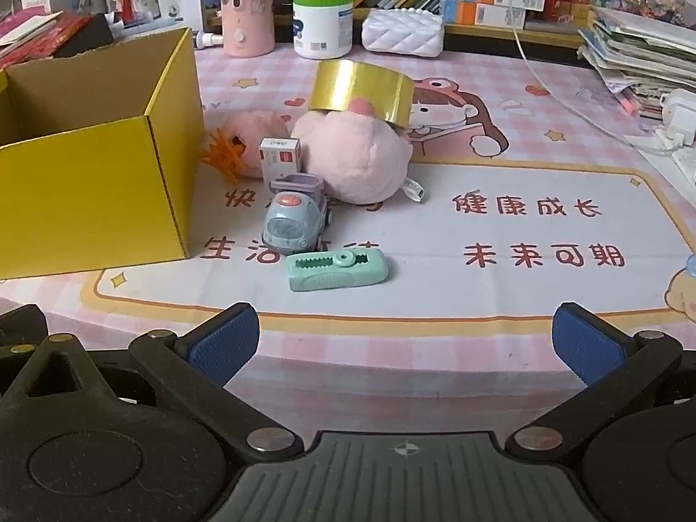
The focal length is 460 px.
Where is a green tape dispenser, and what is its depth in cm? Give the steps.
Position in the image: (336, 271)
Edge pixels: (287, 274), (389, 263)
Size in the image = √((389 − 287)² + (274 − 263)²) = 103 px
True size ≈ 7.0 cm
Depth = focal length × true size / size in the image = 460 × 7.0 / 103 = 31.3 cm
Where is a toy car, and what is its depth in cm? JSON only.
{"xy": [296, 219], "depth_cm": 31.0}
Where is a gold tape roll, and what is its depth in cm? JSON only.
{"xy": [360, 92], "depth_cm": 35.9}
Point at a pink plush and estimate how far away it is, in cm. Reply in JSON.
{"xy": [353, 158], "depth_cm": 34.1}
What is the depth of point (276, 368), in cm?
26.2
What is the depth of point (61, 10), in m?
0.75
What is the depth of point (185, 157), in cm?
35.1
